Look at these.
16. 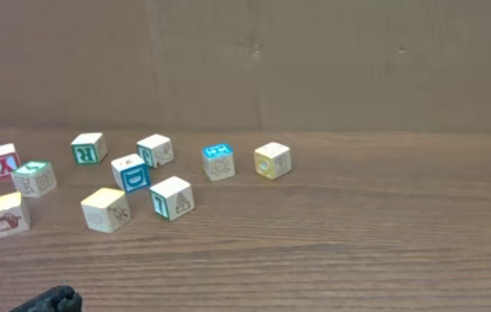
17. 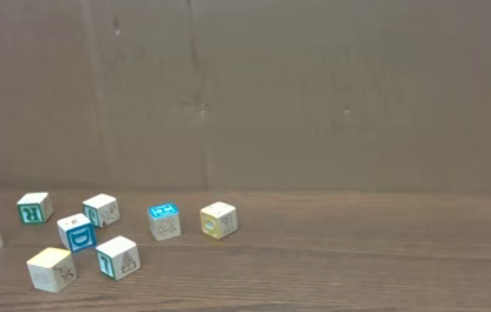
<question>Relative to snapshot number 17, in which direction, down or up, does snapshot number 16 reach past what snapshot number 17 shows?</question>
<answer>down</answer>
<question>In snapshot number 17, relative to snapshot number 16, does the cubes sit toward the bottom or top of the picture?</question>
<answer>bottom</answer>
